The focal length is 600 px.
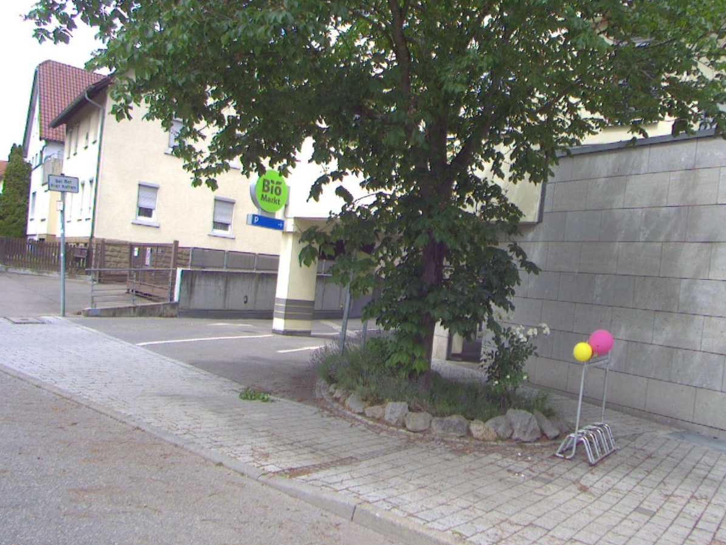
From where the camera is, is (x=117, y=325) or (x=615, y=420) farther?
(x=117, y=325)

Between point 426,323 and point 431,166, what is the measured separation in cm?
189

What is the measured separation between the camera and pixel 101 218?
1004 inches

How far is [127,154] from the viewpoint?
26.0 m

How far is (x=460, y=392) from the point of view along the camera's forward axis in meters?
7.74

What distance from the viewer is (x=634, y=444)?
713 cm

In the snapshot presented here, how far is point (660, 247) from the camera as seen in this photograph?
8908mm

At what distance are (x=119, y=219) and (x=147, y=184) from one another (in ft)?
5.97

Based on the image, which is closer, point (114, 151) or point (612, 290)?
point (612, 290)

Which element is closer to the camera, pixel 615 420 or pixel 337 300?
pixel 615 420

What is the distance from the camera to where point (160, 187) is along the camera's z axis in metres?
26.7

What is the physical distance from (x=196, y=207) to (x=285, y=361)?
59.4 feet

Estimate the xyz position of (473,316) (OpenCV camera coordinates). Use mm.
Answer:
(1277, 490, 6798)

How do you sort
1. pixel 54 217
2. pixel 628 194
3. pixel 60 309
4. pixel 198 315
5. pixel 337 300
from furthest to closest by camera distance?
pixel 54 217, pixel 337 300, pixel 198 315, pixel 60 309, pixel 628 194

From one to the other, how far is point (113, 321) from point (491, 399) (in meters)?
9.23

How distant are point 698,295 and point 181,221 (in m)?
23.0

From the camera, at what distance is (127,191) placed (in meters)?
26.0

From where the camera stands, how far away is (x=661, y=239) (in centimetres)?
891

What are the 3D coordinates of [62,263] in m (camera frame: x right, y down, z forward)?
(-12.24, -0.30, 25.68)

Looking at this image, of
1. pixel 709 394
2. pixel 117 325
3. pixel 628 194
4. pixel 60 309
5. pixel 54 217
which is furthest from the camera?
pixel 54 217

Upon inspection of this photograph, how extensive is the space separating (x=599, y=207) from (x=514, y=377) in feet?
13.1

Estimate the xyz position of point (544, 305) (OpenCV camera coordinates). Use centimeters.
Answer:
(332, 58, 1071)

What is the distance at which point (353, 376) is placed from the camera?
759cm
